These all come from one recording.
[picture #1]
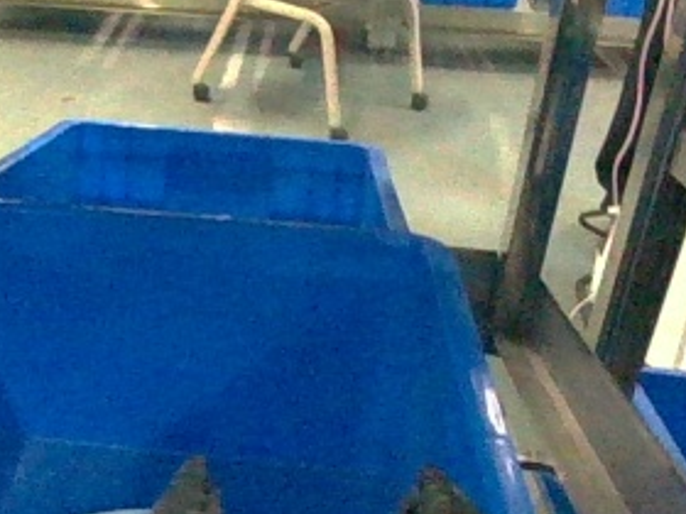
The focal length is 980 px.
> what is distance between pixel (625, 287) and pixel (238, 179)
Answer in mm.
about 397 millimeters
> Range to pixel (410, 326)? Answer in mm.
about 581 millimeters
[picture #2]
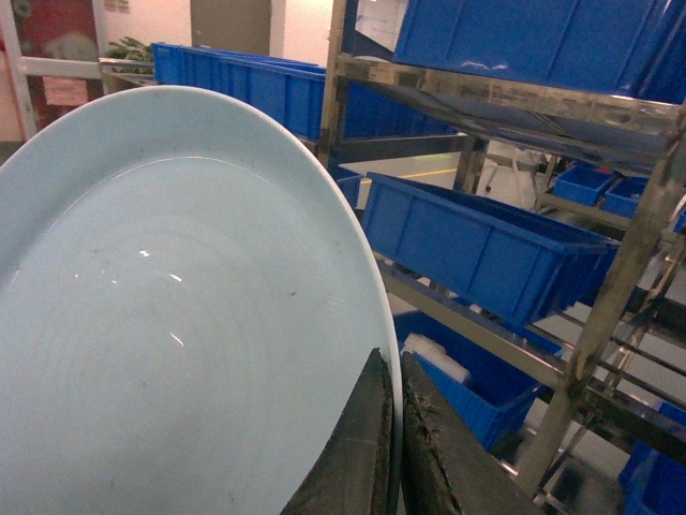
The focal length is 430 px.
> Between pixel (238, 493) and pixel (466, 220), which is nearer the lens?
pixel (238, 493)
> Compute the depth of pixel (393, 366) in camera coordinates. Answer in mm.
about 88 millimeters
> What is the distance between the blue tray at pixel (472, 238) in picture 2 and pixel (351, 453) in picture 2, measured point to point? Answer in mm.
about 821 millimeters
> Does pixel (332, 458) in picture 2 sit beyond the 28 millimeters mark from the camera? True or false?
true
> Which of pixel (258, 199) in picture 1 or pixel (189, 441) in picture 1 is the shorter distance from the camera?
pixel (189, 441) in picture 1
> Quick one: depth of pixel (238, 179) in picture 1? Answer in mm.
about 1037 millimeters
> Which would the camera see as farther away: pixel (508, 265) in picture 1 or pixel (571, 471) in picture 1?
pixel (508, 265) in picture 1
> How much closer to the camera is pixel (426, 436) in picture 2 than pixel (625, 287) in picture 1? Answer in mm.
891 millimeters
